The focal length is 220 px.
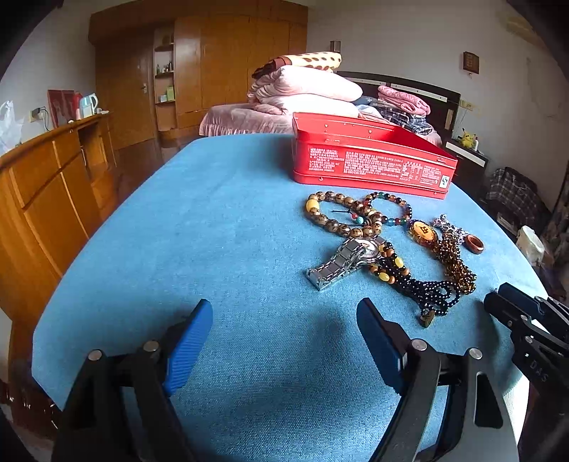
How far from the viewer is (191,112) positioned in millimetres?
2678

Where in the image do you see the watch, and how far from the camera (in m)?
(343,260), 0.156 m

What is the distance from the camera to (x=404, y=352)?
0.215 feet

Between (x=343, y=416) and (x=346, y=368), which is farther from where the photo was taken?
(x=346, y=368)

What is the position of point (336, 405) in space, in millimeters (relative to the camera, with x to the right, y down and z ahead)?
(26, 83, 86)

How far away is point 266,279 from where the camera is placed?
152 mm

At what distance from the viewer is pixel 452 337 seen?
109mm

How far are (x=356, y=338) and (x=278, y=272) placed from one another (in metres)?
0.072

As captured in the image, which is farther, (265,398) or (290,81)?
(290,81)

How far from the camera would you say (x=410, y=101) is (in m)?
1.298

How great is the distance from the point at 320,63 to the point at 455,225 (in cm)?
132.5

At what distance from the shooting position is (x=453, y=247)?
0.164m

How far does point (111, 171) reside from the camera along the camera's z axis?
1.186 meters

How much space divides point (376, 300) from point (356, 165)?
180mm

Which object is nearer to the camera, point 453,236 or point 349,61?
point 453,236

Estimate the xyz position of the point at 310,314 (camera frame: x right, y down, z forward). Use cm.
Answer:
(1.6, 4.5, 13.1)

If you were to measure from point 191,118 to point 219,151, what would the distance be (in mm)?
3186

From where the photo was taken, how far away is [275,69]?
0.952m
